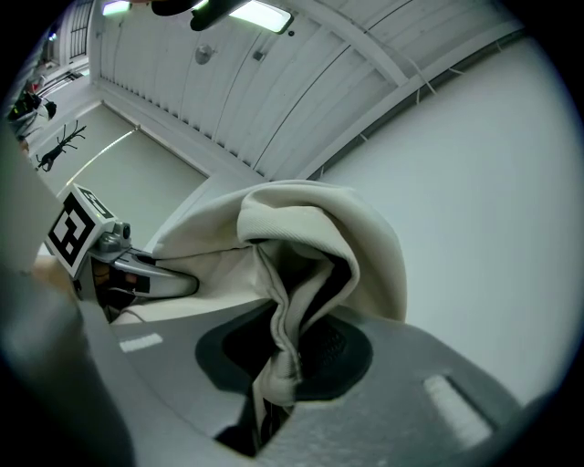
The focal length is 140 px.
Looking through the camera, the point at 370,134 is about 1009 millimeters away.
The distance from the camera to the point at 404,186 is 490 millimeters.
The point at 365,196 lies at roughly 684 millimeters from the camera.
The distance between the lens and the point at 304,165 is 1570 millimeters.
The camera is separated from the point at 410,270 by 327 millimeters.
